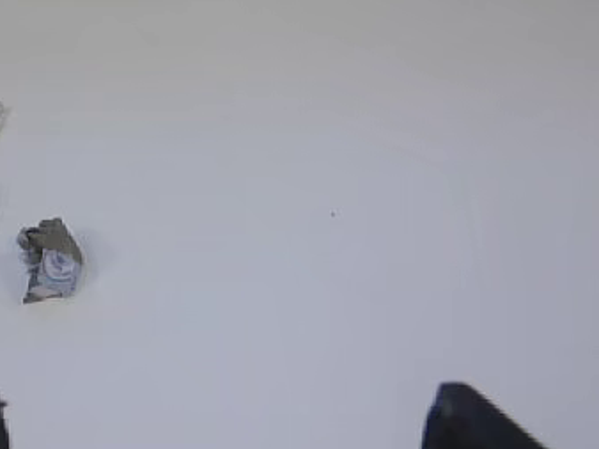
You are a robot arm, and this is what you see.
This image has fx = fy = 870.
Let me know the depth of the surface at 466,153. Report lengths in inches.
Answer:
18.1 in
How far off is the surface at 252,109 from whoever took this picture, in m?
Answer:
0.471 m
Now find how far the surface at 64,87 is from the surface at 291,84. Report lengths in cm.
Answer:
12.6 cm
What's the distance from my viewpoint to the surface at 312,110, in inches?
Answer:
18.6 in
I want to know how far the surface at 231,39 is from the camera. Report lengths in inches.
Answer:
19.9 in
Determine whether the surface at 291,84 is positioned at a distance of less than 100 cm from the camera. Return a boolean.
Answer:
true
